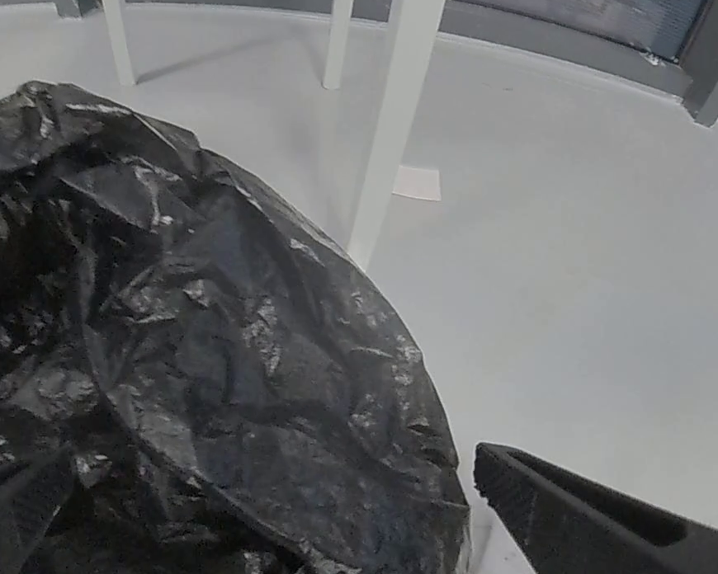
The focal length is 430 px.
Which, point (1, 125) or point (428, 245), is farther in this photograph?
point (428, 245)

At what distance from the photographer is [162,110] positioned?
544mm

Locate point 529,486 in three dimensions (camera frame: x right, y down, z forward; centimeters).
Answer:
(3.5, 4.0, 8.3)

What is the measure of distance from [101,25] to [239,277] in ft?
3.09

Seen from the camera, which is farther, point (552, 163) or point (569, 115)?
point (569, 115)

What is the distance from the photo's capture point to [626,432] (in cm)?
39.5

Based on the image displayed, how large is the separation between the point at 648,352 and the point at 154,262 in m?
0.53

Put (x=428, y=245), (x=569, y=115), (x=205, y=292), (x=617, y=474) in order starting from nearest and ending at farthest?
(x=205, y=292) < (x=617, y=474) < (x=428, y=245) < (x=569, y=115)

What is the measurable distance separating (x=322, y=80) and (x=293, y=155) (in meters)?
0.21

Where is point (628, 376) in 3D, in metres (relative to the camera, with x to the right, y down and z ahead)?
(0.288, 0.098, 0.431)

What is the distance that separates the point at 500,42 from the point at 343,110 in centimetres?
48.3

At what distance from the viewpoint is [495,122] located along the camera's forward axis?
660mm

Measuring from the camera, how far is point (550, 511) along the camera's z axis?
7.6cm

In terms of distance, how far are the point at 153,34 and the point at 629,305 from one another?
90.4 centimetres

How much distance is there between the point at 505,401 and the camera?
0.39 meters

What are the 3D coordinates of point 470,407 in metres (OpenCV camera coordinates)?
(0.100, 0.107, 0.383)

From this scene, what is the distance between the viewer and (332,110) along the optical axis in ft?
1.99

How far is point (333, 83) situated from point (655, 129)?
0.67 m

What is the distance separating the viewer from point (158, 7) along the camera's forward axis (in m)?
0.76

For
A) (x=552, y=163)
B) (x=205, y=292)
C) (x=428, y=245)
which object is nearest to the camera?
(x=205, y=292)

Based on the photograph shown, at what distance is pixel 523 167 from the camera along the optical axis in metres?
0.60

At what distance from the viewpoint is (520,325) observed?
0.44 meters
